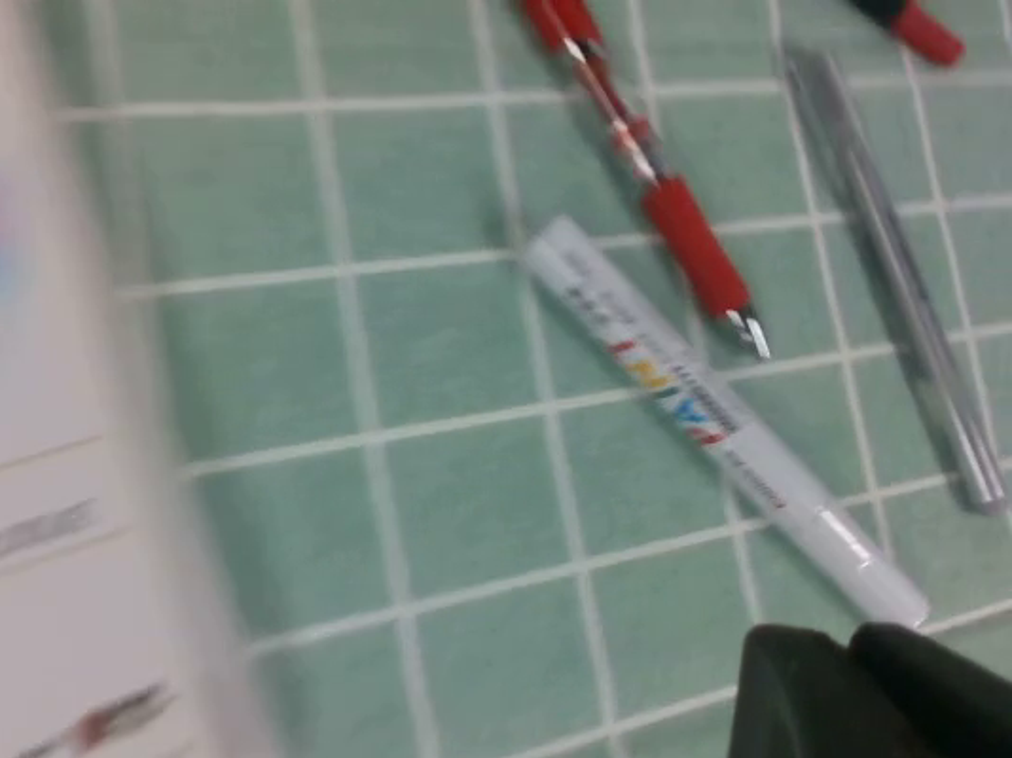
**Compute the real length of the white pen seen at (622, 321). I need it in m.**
~0.127 m

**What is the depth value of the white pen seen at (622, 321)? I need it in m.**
~0.252 m

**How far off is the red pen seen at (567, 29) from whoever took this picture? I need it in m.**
~0.264 m

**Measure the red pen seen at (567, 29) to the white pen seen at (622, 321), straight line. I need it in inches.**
~2.8 in

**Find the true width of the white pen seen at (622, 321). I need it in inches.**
~0.5 in

